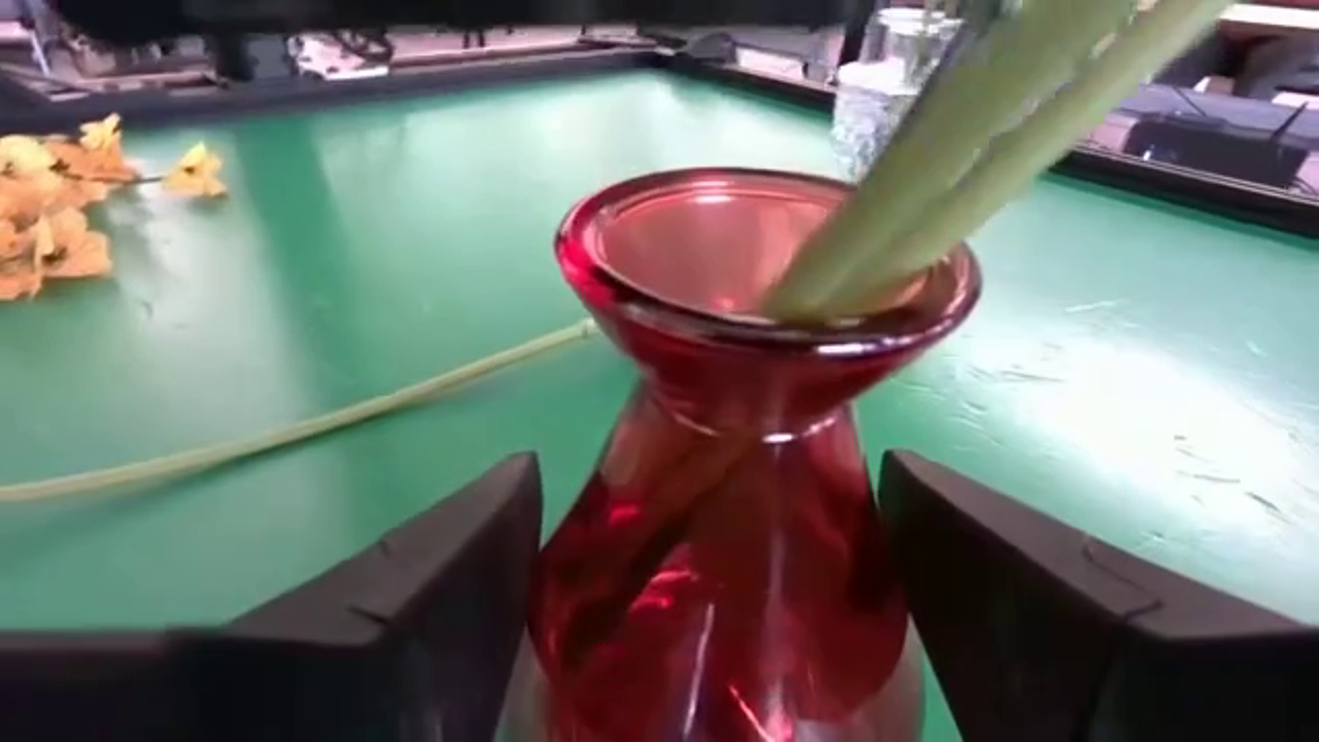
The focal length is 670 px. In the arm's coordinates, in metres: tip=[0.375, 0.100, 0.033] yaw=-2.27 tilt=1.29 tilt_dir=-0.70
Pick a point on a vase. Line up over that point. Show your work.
Vase: pixel (722, 635)
Where the gripper would land: (722, 485)
Offset right in the picture: about -0.002 m
Offset up in the picture: about -0.028 m
Picture right, in the arm's axes = (cos(yaw), sin(yaw)) = (cos(-2.27), sin(-2.27)) = (-0.644, -0.765)
Picture up, in the arm's axes = (-sin(yaw), cos(yaw)) = (0.765, -0.644)
Move = offset right * picture right + offset up * picture up = -0.002 * (-0.644, -0.765) + (-0.028) * (0.765, -0.644) = (-0.020, 0.020) m
Goal = tip + move = (0.375, 0.100) + (-0.020, 0.020) = (0.355, 0.120) m
Distance to move = sqrt((-0.020)^2 + 0.020^2) = 0.028 m
Lined up already (within 0.02 m)? 0.028 >= 0.02, so no
